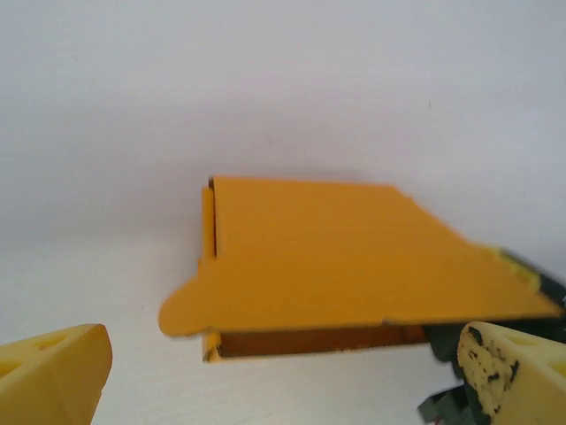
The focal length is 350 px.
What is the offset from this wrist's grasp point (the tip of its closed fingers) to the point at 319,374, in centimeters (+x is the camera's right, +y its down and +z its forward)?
(2.7, 8.2, 15.7)

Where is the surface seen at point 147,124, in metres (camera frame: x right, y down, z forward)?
(-0.102, -0.068, 0.266)

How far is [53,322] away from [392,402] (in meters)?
0.242

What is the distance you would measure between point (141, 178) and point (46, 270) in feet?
0.283

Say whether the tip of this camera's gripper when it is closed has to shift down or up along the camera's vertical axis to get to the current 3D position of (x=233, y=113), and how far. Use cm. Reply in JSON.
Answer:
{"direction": "up", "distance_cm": 11.6}

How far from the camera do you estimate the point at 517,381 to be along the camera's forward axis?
0.229ft

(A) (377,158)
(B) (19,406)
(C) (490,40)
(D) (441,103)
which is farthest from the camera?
(C) (490,40)

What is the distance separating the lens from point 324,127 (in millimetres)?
306

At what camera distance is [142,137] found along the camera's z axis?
263mm

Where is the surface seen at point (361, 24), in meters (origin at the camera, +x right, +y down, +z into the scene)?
(0.083, -0.191, 0.351)

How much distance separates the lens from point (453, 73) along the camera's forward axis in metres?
0.366

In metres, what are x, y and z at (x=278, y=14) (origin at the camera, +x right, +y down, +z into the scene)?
(-0.002, -0.188, 0.327)

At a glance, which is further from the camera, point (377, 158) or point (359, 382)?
point (377, 158)

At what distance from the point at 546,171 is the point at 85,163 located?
1.437 ft

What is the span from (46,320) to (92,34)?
21.8 centimetres

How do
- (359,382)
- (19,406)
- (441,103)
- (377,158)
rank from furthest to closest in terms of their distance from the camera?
(441,103) > (377,158) > (359,382) > (19,406)

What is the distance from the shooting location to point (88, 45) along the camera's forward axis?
27.1cm

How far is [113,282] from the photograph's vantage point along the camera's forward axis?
0.232m

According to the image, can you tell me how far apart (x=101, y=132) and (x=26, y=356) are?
0.219m

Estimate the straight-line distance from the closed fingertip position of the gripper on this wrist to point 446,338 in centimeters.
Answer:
14.3

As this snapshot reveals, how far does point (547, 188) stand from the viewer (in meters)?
0.357

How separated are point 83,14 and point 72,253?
193mm

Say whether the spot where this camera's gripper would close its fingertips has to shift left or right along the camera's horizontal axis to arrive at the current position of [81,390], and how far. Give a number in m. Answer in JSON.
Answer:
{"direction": "left", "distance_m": 0.049}

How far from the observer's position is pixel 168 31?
29.2 cm

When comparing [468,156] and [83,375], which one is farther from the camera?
[468,156]

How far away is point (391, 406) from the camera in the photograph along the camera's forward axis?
257 mm

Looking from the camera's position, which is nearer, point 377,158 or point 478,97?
point 377,158
